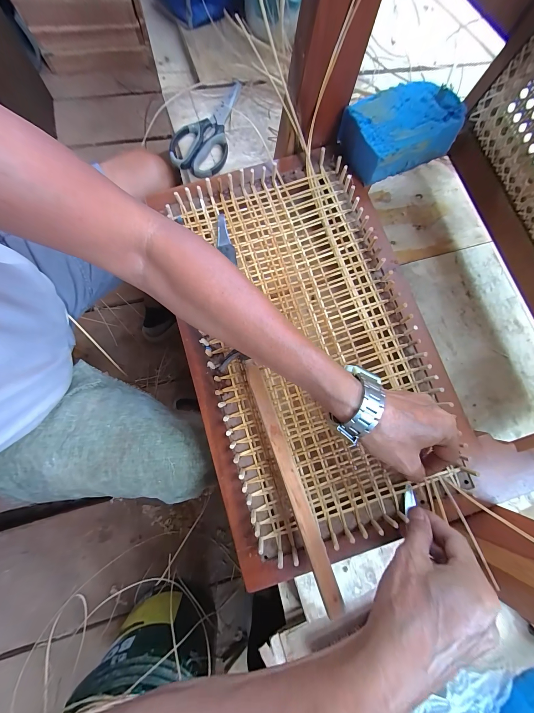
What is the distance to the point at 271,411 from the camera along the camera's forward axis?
0.28 metres

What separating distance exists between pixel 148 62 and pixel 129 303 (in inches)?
42.62

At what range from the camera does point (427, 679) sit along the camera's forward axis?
0.17 meters

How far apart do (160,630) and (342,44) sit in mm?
1031

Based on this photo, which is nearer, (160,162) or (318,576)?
(318,576)

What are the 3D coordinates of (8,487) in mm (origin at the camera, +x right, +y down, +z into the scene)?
(-351, 178, 346)

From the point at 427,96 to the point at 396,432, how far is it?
0.42 m

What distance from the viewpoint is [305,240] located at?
0.34 metres

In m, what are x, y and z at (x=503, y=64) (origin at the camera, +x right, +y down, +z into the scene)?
(0.305, -0.376, 0.329)

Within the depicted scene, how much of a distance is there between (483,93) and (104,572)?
51.83 inches

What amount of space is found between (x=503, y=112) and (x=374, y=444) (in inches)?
18.80

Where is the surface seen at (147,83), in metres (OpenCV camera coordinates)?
(-0.514, -1.170, 1.092)

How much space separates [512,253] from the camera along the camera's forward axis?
0.36m

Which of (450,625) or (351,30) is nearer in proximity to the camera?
(450,625)

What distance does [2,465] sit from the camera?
33.1cm

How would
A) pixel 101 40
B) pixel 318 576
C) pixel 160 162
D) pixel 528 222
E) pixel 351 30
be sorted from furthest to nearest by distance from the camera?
pixel 101 40
pixel 160 162
pixel 528 222
pixel 351 30
pixel 318 576

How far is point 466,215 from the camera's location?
0.46 meters

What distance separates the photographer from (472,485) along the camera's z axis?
0.29 m

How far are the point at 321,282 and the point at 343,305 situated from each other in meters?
0.04

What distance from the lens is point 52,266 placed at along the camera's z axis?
1.395 feet

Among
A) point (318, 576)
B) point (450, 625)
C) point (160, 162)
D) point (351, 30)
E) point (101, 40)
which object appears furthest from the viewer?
point (101, 40)

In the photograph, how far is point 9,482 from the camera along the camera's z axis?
34.1cm

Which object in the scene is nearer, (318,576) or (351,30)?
(318,576)
